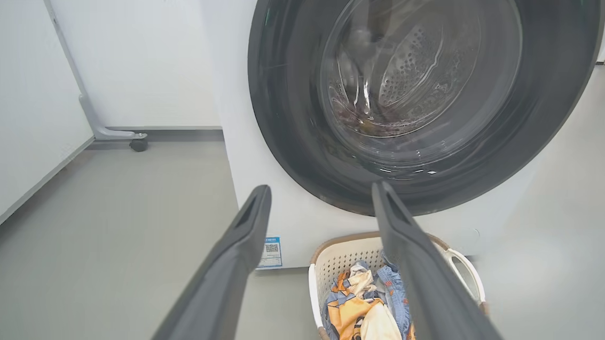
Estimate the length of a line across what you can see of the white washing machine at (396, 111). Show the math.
Real span ≈ 51.3 cm
Endpoints: (219, 111), (570, 111)
Span in pixels = 570 - 219 = 351 px
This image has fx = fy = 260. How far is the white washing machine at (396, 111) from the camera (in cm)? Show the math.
Depth = focal length * real span / span in pixels = 260 * 51.3 / 351 = 38.0 cm
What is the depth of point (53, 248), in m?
0.626
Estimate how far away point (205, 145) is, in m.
1.066
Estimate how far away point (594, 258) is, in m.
0.667
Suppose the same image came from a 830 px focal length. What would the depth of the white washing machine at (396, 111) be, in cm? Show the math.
Depth = focal length * real span / span in pixels = 830 * 51.3 / 351 = 121.3 cm
